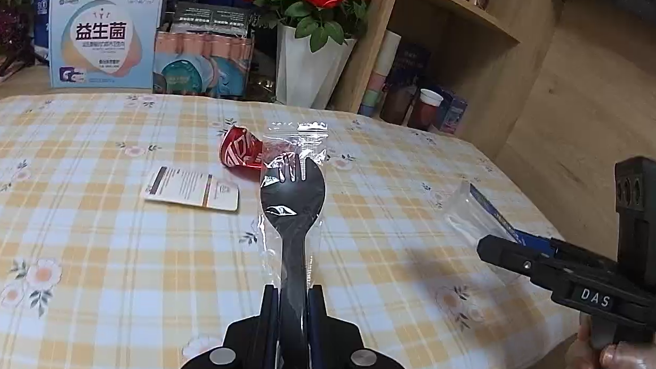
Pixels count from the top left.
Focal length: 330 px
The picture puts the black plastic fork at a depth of 0.145 metres.
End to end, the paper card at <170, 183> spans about 0.109 metres.
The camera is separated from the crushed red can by 0.401 metres.
